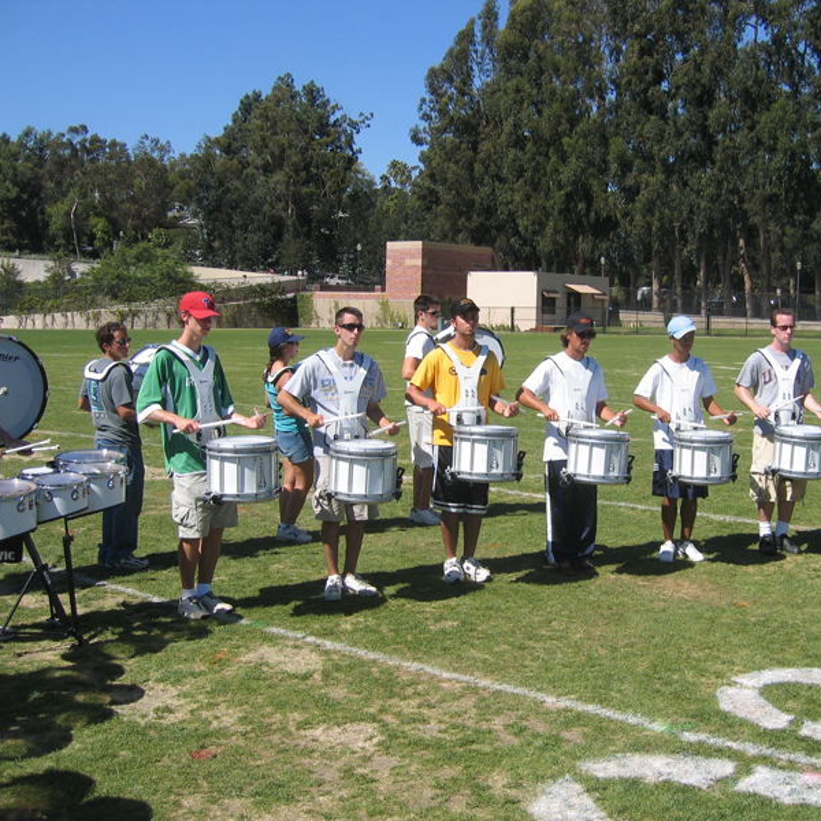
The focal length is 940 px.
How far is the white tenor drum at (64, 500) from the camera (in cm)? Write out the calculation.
Opposite edges: (37, 497), (87, 497)
Physical span: about 28.5 cm
Apparent span = 87 - 37 = 50 px
Distance = focal length * physical span / apparent span = 940 * 28.5 / 50 = 535.8 cm
